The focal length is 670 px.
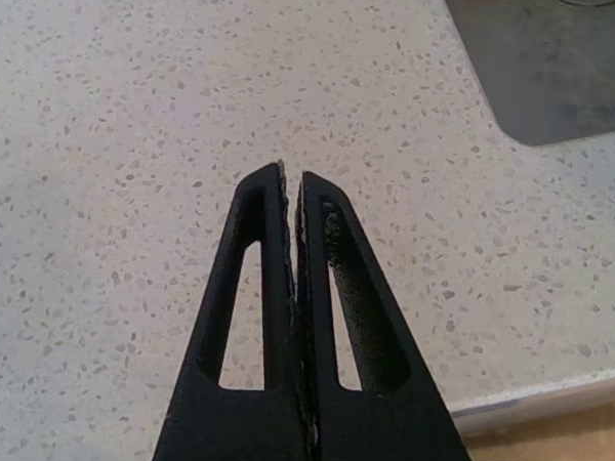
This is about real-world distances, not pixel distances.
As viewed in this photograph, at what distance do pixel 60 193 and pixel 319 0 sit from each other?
0.157m

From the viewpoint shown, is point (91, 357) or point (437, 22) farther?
point (437, 22)

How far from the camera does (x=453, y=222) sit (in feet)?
0.949

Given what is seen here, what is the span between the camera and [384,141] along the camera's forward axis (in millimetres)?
301

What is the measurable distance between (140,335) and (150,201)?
0.059 meters

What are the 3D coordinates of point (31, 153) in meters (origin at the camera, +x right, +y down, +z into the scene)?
(-0.126, -0.036, 0.289)

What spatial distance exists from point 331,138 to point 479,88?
7.3 cm

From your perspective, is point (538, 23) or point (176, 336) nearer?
point (176, 336)

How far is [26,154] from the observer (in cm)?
28.8

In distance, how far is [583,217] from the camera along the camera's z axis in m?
0.294

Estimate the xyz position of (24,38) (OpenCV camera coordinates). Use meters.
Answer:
(-0.140, -0.096, 0.311)

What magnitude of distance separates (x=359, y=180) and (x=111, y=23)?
5.74 inches

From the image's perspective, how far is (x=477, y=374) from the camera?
0.267 metres

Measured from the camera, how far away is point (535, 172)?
300 mm

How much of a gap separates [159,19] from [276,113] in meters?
0.079

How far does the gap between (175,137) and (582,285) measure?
182 mm

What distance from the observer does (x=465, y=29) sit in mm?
330

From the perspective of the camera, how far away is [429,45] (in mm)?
321

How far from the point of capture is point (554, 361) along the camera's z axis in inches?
10.66

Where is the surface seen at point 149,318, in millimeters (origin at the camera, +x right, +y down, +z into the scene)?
(-65, 36, 265)
